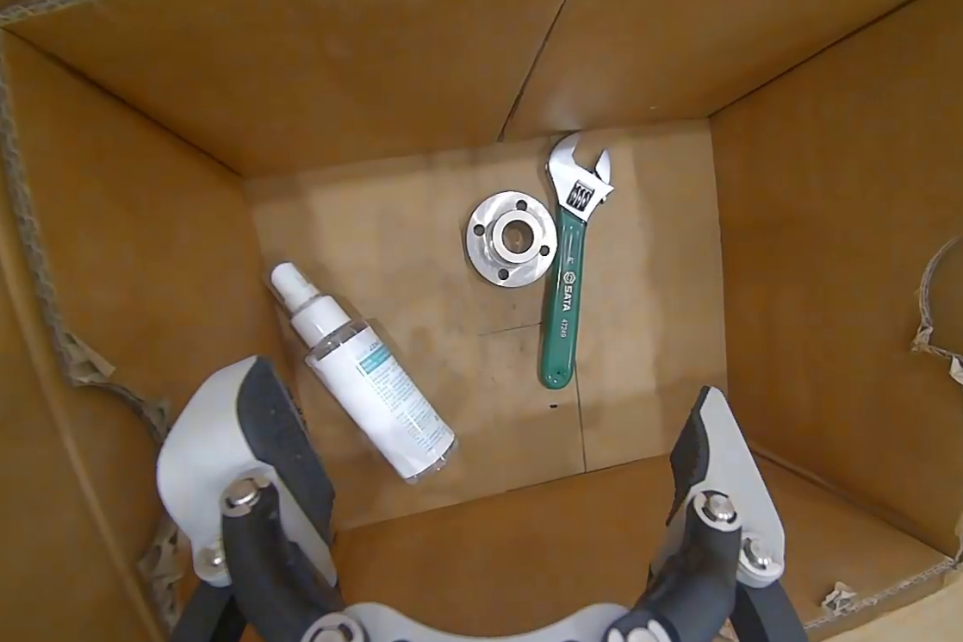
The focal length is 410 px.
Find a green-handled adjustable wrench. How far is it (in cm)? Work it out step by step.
Location: (580, 191)
Edge pixels: (573, 372), (580, 166)
Apparent size = √((580 - 573)² + (372 - 166)²) = 206 px
Physical size ≈ 11.6 cm
Distance from the camera = focal length · physical size / apparent size = 410 · 11.6 / 206 = 23.1 cm
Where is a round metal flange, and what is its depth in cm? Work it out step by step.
Location: (511, 239)
Edge pixels: (490, 281), (532, 198)
Apparent size = √((532 - 490)² + (281 - 198)²) = 93 px
Physical size ≈ 4.9 cm
Distance from the camera = focal length · physical size / apparent size = 410 · 4.9 / 93 = 21.6 cm
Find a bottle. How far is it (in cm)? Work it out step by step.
Location: (351, 358)
Edge pixels: (274, 268), (440, 468)
Apparent size = √((440 - 274)² + (468 - 268)²) = 260 px
Physical size ≈ 13.1 cm
Distance from the camera = focal length · physical size / apparent size = 410 · 13.1 / 260 = 20.7 cm
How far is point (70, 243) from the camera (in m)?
0.100
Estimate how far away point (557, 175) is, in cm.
22.3
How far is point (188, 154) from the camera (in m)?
0.158
